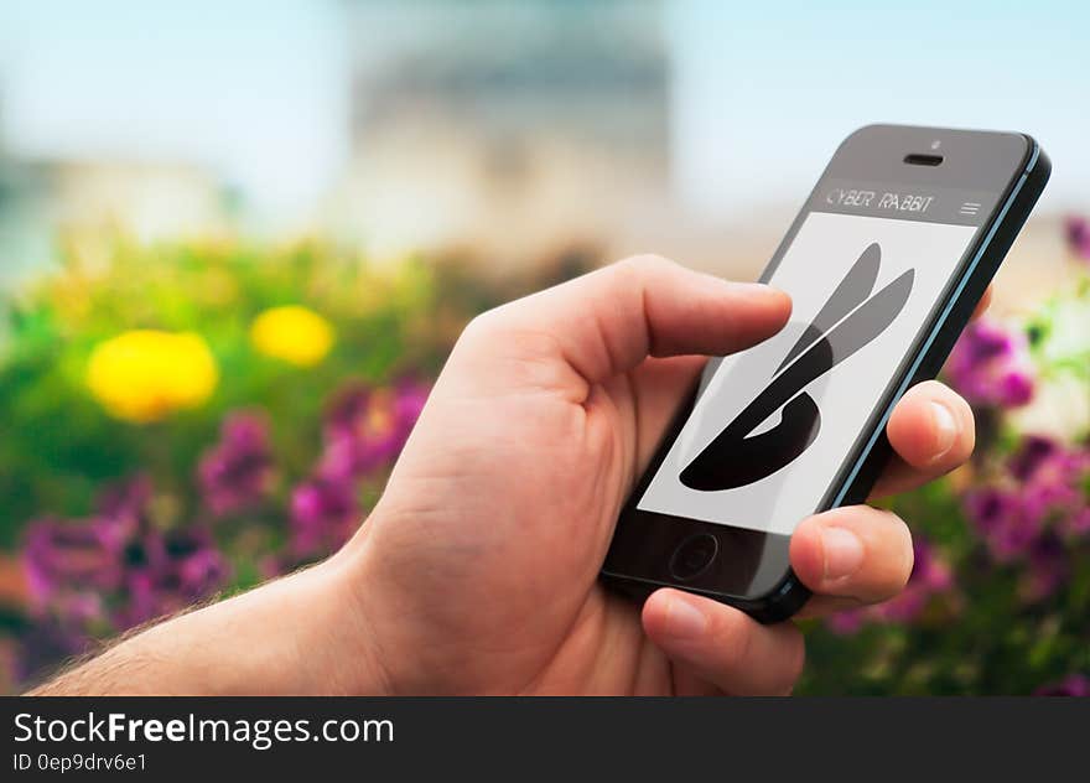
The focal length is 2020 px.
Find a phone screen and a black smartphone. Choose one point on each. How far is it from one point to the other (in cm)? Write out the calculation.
Phone screen: at (818, 354), depth ≈ 41.2 cm
Black smartphone: at (825, 359), depth ≈ 41.0 cm
Offset across the image ≈ 0.2 cm
Depth offset = 41.2 - 41.0 = 0.2 cm
Total distance = sqrt(offset across the image^2 + depth offset^2) = sqrt(0.2^2 + 0.2^2) = 0.3 cm
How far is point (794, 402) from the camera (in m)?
0.41
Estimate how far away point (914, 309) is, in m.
0.40
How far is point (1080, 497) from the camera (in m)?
0.49
